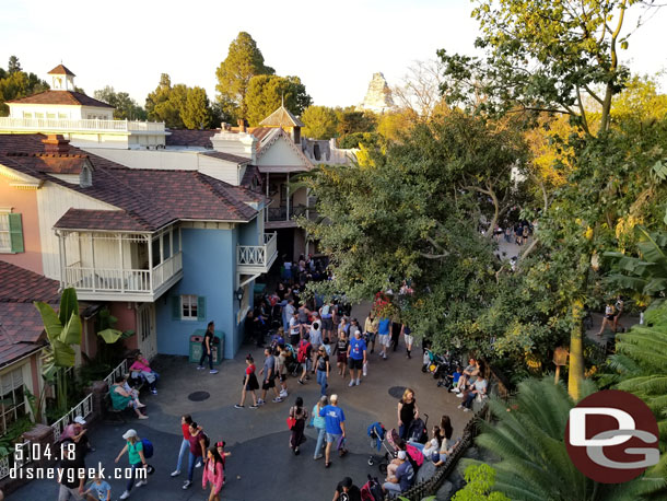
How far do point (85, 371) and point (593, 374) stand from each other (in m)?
13.1

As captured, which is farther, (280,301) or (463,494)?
(280,301)

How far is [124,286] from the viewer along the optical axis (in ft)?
50.5

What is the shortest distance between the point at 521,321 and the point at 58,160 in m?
13.6

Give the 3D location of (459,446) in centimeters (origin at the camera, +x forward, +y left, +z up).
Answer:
(1104, -264, -410)

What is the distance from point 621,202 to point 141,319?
44.7ft

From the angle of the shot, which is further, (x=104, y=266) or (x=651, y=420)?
(x=104, y=266)

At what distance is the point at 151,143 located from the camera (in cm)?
3200

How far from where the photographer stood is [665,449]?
784 cm

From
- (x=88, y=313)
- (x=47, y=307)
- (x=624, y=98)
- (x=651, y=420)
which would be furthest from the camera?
(x=624, y=98)

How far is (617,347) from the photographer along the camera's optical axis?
9.72 meters

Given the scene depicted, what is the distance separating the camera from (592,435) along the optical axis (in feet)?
21.7

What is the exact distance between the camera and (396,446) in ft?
35.2

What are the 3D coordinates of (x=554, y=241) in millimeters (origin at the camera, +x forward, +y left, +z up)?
(11664, -4883, 205)

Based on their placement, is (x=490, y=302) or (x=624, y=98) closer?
(x=490, y=302)

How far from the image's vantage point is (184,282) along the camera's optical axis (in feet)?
58.5

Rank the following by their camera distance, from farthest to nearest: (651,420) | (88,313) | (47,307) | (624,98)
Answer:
(624,98) → (88,313) → (47,307) → (651,420)

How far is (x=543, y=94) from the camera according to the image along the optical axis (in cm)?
1084

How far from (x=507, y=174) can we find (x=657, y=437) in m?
9.99

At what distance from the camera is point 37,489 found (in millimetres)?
10336

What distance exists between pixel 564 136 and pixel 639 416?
1755cm

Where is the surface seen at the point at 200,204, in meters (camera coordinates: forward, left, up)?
(17.64, 4.43, 1.55)

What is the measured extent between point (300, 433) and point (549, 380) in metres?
5.44
